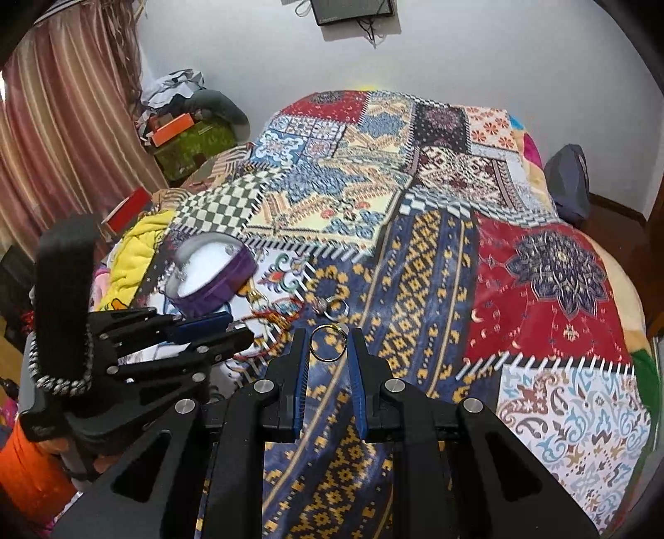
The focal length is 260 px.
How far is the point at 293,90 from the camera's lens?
1.262m

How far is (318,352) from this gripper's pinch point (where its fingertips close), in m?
0.070

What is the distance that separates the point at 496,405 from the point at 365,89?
151.5 centimetres

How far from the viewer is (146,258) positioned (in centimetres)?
47.7

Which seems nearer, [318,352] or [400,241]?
[318,352]

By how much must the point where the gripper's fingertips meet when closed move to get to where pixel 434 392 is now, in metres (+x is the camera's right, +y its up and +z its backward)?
(0.074, -0.044, -0.020)

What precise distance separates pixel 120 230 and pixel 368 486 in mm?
1359

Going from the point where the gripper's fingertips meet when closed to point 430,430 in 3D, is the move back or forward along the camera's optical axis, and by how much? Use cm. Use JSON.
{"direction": "back", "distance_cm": 7.3}

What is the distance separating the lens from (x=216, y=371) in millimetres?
197

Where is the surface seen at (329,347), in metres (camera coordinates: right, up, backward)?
(0.005, -0.058, -0.196)

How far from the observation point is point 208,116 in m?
1.319

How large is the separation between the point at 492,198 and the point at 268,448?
0.463 m

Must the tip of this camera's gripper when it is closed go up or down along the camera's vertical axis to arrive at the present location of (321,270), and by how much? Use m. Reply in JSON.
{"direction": "up", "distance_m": 0.039}

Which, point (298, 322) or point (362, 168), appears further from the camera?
point (362, 168)

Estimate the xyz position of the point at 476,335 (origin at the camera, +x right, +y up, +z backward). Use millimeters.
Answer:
(114, -46, -164)

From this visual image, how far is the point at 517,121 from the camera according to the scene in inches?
17.70

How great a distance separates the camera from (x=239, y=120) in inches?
58.11

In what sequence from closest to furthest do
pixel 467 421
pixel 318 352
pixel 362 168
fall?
pixel 467 421 → pixel 318 352 → pixel 362 168

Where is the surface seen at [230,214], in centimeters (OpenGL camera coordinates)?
(-12.9, 8.3, -33.4)

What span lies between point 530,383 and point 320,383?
145 mm

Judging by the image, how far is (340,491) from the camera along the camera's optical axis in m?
0.119

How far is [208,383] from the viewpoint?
12.3 cm

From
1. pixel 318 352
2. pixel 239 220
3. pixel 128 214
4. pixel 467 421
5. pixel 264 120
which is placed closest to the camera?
pixel 467 421

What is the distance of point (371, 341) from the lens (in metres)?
0.196

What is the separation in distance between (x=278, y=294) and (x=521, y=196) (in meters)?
0.446

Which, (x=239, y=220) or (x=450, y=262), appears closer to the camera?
(x=450, y=262)

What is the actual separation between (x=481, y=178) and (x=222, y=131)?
66.41 inches
